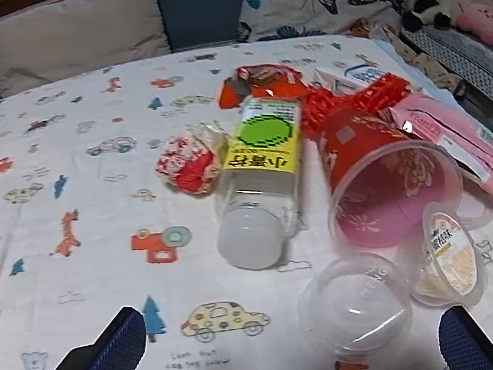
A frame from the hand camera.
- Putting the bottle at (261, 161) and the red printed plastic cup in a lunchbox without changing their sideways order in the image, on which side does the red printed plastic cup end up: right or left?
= right
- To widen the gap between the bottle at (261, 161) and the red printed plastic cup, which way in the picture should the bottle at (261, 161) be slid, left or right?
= left
